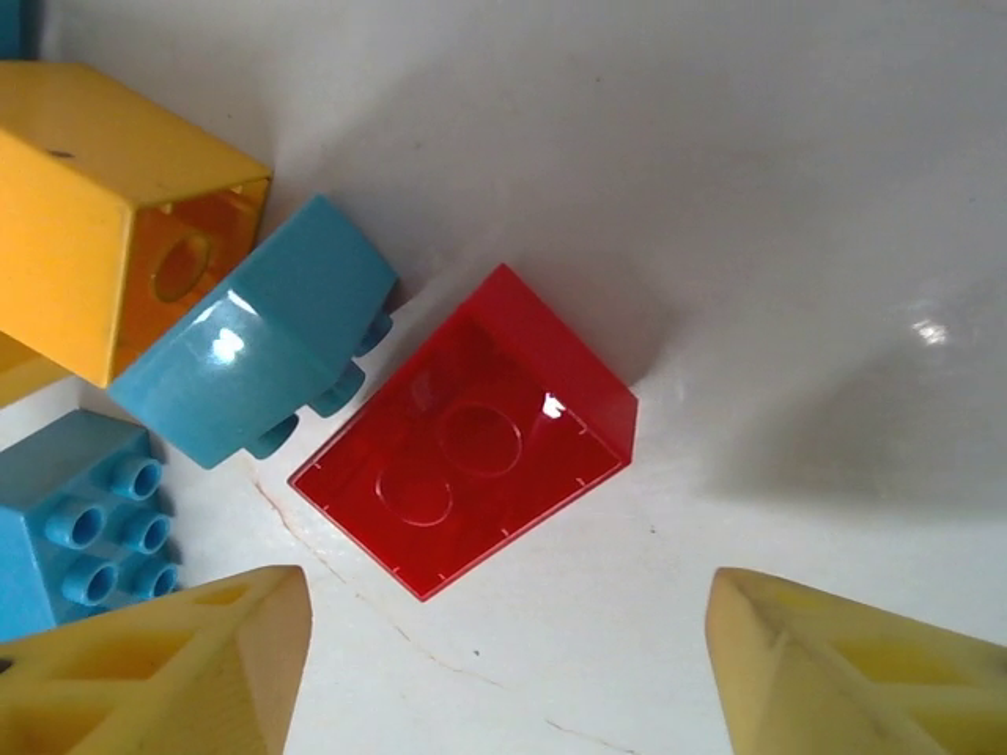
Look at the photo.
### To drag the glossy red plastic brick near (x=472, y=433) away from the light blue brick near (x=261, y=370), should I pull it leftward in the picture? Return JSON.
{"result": "no"}

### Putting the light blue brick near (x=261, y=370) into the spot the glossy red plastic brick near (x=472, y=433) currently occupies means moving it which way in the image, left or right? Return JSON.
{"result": "right"}

